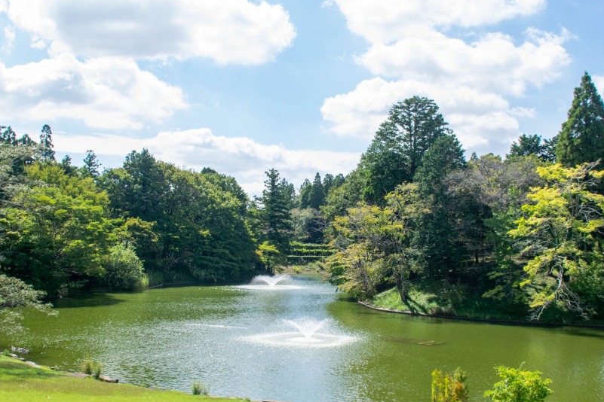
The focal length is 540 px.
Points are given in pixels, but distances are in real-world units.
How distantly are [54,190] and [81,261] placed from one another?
7.25 m

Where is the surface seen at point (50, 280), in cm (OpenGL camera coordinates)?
(-1942, -618, -4177)

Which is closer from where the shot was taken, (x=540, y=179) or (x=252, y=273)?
(x=540, y=179)

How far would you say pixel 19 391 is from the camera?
13886 millimetres

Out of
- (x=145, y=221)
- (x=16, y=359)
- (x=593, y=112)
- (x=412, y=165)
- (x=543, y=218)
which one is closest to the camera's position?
(x=16, y=359)

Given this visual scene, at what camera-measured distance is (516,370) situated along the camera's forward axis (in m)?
14.0

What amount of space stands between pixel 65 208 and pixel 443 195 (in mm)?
29492

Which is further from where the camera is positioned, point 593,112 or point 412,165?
point 412,165

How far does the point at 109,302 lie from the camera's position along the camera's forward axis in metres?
40.7

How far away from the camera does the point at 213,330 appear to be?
1164 inches

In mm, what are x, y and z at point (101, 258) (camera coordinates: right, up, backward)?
(-16727, -4839, -45090)

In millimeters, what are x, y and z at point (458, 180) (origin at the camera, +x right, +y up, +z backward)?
(11728, 1530, -40817)

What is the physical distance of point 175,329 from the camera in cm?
2944

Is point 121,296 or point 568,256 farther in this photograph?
point 121,296

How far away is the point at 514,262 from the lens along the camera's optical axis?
36.3 meters

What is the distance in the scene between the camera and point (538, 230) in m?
34.7

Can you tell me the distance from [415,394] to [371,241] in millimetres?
25559

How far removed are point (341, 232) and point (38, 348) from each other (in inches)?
1303

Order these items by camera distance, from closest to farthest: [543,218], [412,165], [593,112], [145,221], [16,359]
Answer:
[16,359]
[543,218]
[593,112]
[412,165]
[145,221]

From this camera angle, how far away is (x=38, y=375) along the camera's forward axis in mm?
16415

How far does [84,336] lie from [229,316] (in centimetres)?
1042

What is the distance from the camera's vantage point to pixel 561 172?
35108mm

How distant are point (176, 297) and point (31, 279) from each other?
1115 centimetres
